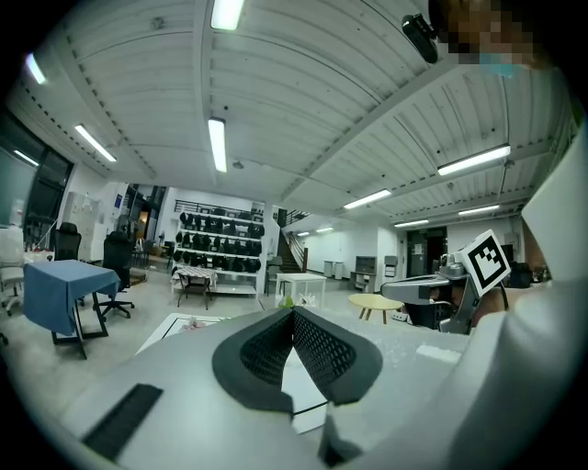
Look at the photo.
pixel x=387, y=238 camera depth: 4545mm
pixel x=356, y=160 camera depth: 2190mm
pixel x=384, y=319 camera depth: 1233mm
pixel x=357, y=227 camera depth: 5110mm
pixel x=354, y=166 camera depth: 2384mm
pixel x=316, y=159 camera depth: 2348mm
